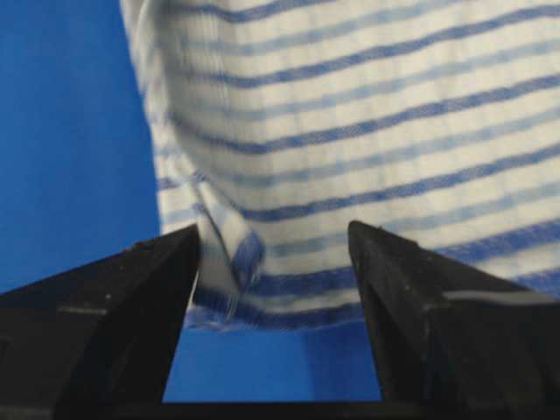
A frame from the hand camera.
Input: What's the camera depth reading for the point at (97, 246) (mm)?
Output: Estimated at 216mm.
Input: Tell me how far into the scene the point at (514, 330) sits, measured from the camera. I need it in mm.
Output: The depth is 80mm.
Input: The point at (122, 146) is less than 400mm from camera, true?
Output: Yes.
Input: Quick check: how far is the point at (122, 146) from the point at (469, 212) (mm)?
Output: Looks like 134mm.
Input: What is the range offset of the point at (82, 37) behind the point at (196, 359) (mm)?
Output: The point at (82, 37) sits 36mm further back.
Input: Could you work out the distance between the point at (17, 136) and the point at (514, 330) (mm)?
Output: 211mm or so.
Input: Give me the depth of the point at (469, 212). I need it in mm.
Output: Somewhere near 202mm.
